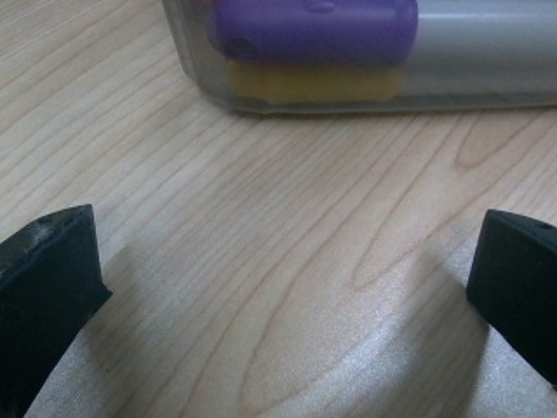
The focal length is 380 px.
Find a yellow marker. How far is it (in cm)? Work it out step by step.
Pixel: (275, 82)
Opposite edges: (230, 82), (398, 87)
Apparent size = √((398 − 230)² + (87 − 82)²) = 168 px
Physical size ≈ 4.8 cm
Distance from the camera = focal length × physical size ÷ apparent size = 380 × 4.8 ÷ 168 = 10.9 cm
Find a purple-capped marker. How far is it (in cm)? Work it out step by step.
Pixel: (268, 30)
Opposite edges: (213, 33), (415, 33)
Apparent size = 415 − 213 = 202 px
Physical size ≈ 4.7 cm
Distance from the camera = focal length × physical size ÷ apparent size = 380 × 4.7 ÷ 202 = 8.8 cm
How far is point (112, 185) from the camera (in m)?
0.109
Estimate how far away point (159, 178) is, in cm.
11.1
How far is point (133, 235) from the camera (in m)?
0.103
